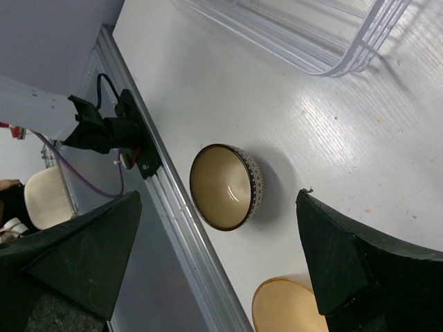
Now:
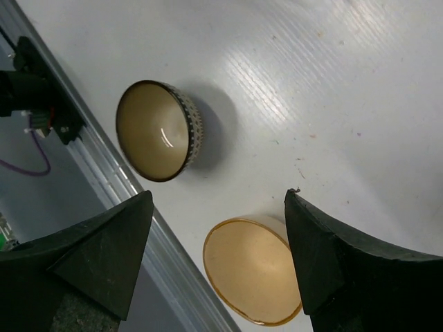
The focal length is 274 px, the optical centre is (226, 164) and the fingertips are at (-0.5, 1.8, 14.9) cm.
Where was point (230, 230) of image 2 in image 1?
[278, 287]
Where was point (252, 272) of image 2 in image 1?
[297, 328]
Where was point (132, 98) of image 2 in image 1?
[205, 156]
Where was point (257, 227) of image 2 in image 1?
[303, 289]
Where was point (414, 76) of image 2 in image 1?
out of view
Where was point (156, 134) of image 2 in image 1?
[222, 187]
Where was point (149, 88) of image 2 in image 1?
[219, 149]
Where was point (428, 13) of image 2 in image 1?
out of view
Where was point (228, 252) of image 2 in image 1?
[275, 306]
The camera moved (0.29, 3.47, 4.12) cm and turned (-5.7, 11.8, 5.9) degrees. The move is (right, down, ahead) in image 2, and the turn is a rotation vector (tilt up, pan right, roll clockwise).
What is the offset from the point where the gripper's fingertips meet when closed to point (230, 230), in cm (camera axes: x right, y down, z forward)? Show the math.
In image 1: (278, 287)
Lens distortion: small
Without the rotation = (278, 287) rotated by (5.7, -11.8, -5.9) degrees = (230, 251)
Parallax in y = 251 − 230 = 21 px
Pixels from centre = 251 − 164 = 87 px
Depth = (focal length × move down − pixels from centre × move ahead) / parallax = (274 × 3.47 − 87 × 4.12) / 21 = (950.78 − 358.44) / 21 = 592.34 / 21 = 28.2 cm
Right of the camera = (x − centre x) × depth / focal length = (230 − 226) × 28.2 / 274 = 0.4 cm
Down from the camera = (y − centre y) × depth / focal length = (230 − 164) × 28.2 / 274 = 6.8 cm
From the fingertips = (right, down, depth) − fingertips = (0.4, 6.8, 28.2) − (-0.5, 1.8, 14.9) = (0.9, 5.0, 13.3) cm
Is that point where the fingertips would close? no
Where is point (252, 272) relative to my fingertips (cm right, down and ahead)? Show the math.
In image 1: (297, 328)
Lens distortion: small, but there's too little parallax to triangulate reliably
Depth by eye ≈ 31.8 cm
Right of the camera = (x − centre x) × depth / focal length = (252 − 226) × 31.8 / 274 = 3.0 cm
Down from the camera = (y − centre y) × depth / focal length = (272 − 164) × 31.8 / 274 = 12.5 cm
From the fingertips = (right, down, depth) − fingertips = (3.0, 12.5, 31.8) − (-0.5, 1.8, 14.9) = (3.5, 10.7, 16.9) cm
Is that point where the fingertips would close? no
